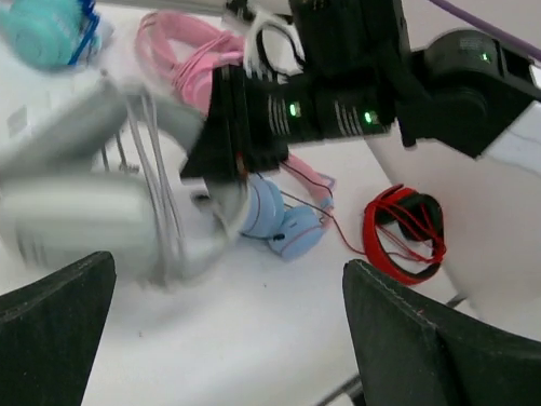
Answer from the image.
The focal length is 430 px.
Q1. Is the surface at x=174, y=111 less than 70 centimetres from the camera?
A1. yes

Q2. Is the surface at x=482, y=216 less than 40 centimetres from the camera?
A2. no

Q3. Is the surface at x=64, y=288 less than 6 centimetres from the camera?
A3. no

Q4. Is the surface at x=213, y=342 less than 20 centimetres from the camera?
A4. no

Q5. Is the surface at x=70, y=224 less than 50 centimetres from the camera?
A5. yes

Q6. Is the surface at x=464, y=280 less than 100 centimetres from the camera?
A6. yes

